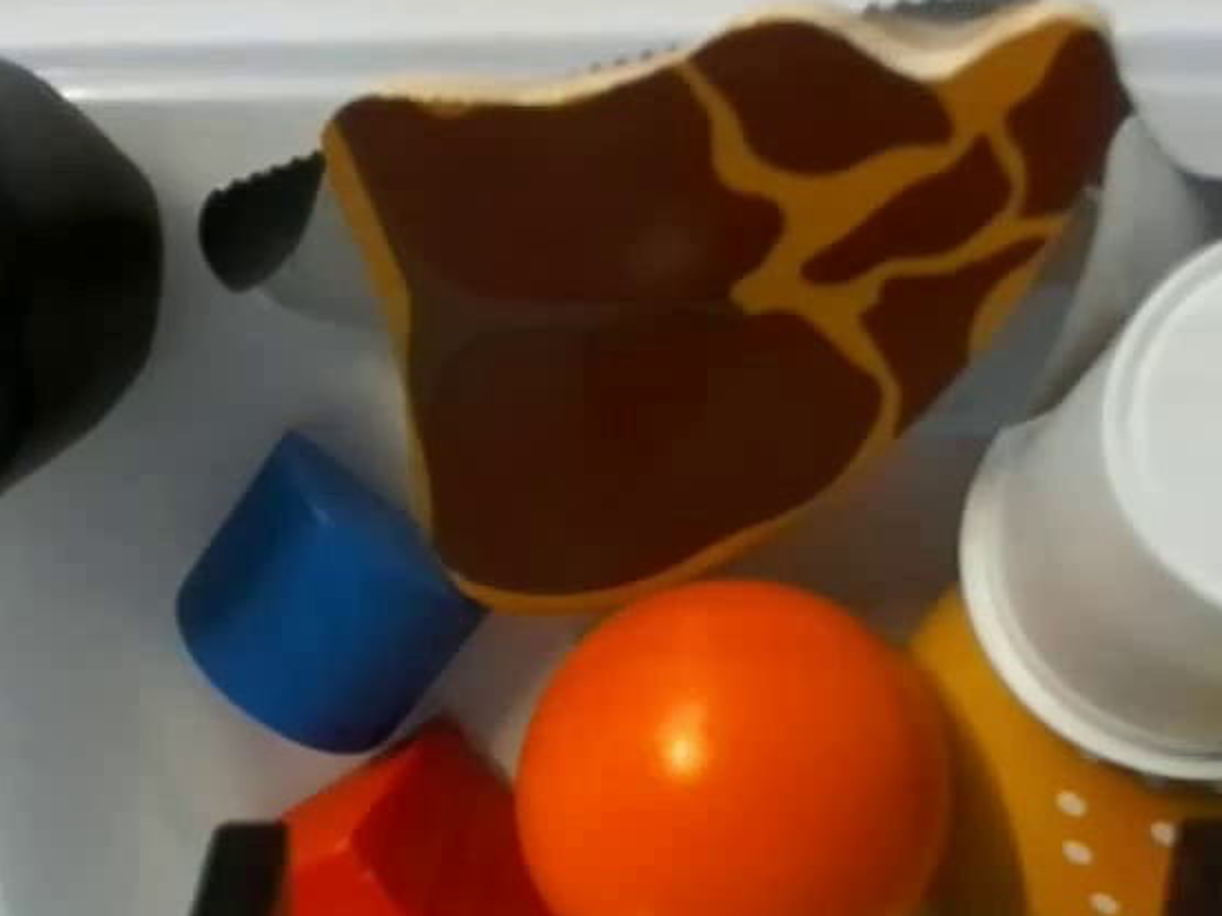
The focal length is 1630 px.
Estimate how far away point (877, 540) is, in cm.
19.8
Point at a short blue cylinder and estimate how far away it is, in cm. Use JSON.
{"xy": [329, 622], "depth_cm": 20.7}
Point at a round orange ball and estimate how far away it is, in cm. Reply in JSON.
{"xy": [735, 750], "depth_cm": 17.7}
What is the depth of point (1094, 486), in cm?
14.2
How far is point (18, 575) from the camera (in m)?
0.236
